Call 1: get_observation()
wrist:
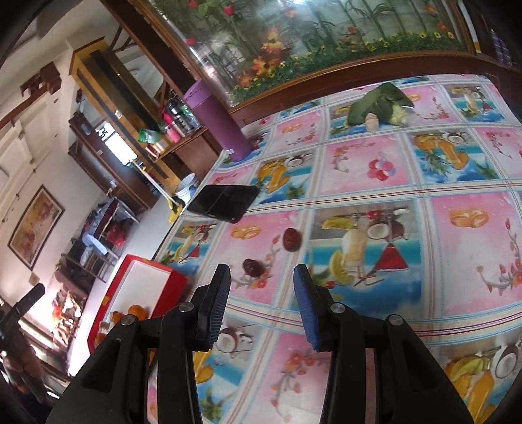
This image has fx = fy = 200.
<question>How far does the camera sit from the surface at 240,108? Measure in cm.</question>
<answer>Approximately 124.1 cm.</answer>
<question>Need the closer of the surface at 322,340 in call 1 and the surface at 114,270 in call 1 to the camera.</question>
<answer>The surface at 322,340 in call 1.</answer>
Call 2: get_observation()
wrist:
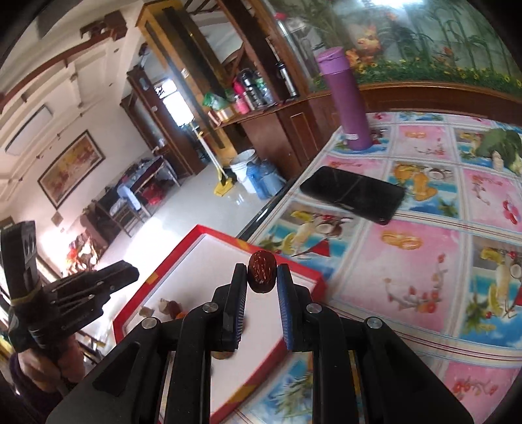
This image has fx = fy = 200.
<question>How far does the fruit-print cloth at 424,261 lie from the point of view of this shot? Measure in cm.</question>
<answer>Approximately 16.0 cm.</answer>
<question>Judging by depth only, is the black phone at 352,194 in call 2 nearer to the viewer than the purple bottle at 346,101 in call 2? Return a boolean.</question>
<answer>True</answer>
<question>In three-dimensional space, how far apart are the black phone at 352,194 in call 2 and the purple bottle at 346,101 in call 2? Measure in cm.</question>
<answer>Approximately 19.9 cm.</answer>
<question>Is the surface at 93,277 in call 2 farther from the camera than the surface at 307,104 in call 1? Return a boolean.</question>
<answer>False</answer>
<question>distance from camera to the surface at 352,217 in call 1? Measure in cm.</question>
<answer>Approximately 20.6 cm.</answer>
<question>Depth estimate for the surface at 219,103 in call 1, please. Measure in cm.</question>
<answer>Approximately 39.8 cm.</answer>
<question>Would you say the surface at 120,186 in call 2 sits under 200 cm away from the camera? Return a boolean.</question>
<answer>False</answer>
